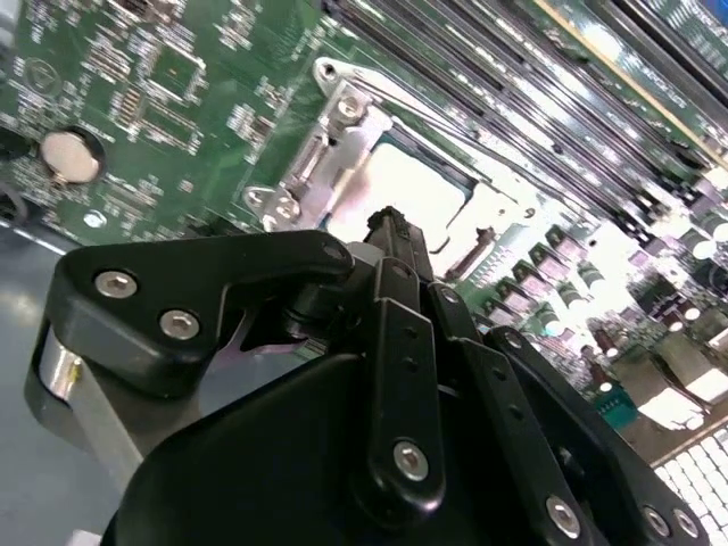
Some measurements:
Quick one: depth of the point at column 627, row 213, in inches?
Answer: 7 inches, roughly.
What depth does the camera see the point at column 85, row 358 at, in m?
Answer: About 0.07 meters from the camera.
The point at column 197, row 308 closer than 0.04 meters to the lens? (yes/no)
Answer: no
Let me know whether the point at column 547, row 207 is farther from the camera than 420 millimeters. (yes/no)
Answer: no
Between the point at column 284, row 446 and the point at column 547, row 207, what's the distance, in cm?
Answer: It comes to 15 centimeters.
